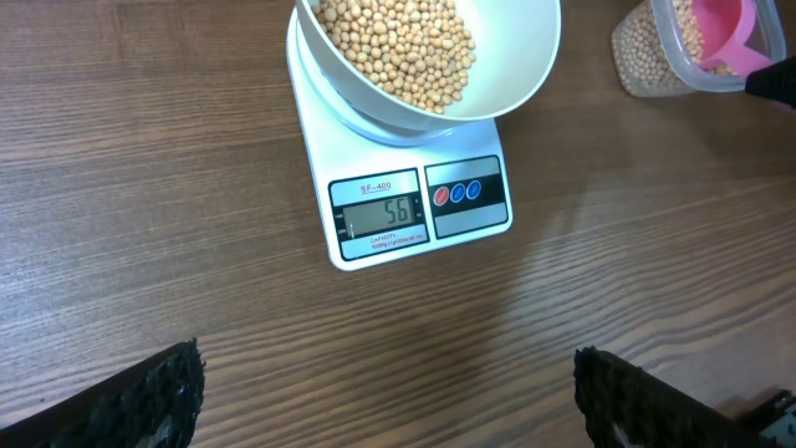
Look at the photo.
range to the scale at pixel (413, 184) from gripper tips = 208 millimetres
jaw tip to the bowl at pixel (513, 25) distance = 265 millimetres
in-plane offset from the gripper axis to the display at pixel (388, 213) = 7 millimetres to the left, then 46 millimetres down
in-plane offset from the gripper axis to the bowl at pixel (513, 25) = 80 millimetres to the right, then 74 millimetres up
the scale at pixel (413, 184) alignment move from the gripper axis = 11 millimetres to the right, then 31 millimetres down
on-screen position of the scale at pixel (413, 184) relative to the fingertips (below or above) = above
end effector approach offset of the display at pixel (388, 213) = 190 millimetres
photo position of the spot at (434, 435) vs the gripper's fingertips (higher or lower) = lower
